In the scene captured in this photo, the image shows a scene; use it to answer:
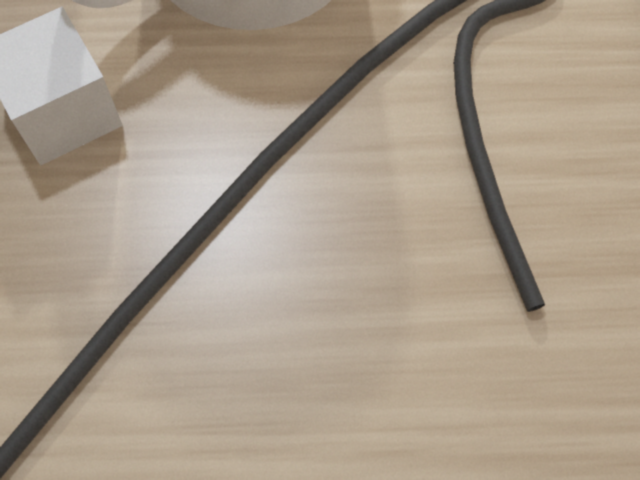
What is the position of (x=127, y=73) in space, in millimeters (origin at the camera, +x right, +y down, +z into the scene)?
(-65, -56, 298)

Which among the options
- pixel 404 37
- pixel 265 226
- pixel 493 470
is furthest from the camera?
pixel 404 37

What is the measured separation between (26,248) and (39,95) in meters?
0.048

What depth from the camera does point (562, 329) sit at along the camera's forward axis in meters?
0.264

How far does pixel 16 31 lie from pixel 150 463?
13.6cm

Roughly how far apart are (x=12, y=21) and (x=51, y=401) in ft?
0.451

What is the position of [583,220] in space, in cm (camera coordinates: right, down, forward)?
(8.3, -0.6, 27.8)

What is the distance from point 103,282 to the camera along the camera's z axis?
0.269m

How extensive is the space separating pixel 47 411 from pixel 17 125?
3.32 inches

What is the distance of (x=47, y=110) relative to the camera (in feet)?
0.860

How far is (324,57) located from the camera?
300 mm

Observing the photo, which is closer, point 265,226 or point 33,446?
point 33,446

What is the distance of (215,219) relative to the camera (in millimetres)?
272

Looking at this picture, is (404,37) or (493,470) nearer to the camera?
(493,470)

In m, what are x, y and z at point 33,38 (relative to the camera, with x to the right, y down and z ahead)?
(-0.087, -0.061, 0.268)

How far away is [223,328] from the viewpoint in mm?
264

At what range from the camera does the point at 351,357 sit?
26.1cm

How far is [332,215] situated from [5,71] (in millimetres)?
108

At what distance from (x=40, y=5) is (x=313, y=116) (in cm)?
10.7

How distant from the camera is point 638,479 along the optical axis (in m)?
0.248

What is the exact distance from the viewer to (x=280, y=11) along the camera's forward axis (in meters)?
0.297

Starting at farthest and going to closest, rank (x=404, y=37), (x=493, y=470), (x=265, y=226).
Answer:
1. (x=404, y=37)
2. (x=265, y=226)
3. (x=493, y=470)
